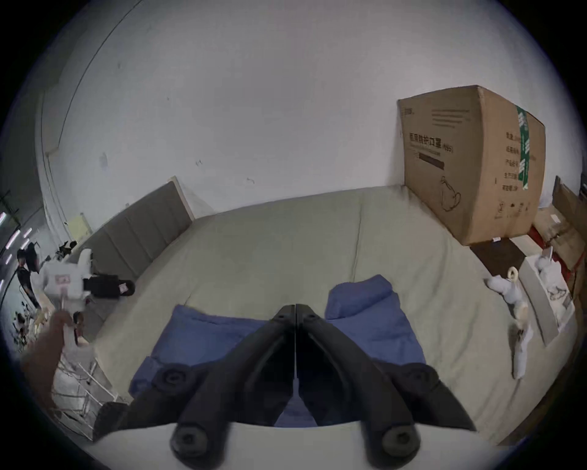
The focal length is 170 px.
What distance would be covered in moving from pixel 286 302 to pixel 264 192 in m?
0.799

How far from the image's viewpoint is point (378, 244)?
0.511 m

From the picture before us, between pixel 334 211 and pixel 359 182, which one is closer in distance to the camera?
pixel 334 211

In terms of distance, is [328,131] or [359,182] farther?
[359,182]

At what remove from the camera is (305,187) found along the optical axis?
39.54 inches

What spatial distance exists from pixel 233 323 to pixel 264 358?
1.300ft

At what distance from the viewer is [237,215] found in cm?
102.3

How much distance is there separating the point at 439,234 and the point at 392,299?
13.27 inches

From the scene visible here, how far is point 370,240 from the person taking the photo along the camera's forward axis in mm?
537

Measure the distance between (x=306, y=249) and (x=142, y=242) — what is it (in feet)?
3.098

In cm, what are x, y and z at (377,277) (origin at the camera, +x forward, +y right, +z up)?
(40.8, 21.7, -10.8)

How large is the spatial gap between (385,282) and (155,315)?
743mm

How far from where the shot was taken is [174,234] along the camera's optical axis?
1.019m

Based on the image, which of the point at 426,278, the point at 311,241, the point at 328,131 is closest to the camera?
the point at 426,278

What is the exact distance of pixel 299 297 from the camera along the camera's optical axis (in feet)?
1.385

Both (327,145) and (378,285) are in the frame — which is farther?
(327,145)

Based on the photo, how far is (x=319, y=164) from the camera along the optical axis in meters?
0.917

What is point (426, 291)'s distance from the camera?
32.7 centimetres

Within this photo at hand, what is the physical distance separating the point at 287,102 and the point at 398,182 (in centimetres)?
77.5

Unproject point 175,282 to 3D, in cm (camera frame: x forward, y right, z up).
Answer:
(58.7, -48.0, -19.3)

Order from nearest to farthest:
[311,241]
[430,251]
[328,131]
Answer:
[430,251] < [311,241] < [328,131]

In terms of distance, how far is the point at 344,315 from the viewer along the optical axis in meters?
0.347

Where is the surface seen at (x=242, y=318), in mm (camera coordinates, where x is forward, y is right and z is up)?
(398, -129, -213)
